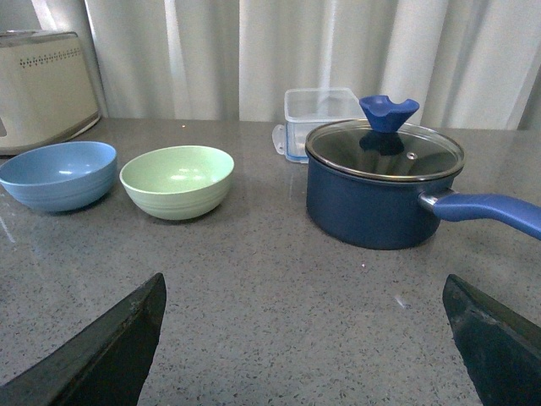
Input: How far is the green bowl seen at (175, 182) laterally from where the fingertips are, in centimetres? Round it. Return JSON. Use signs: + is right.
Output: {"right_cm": -14}
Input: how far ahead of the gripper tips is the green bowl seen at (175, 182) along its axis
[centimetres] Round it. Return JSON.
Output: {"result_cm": 35}
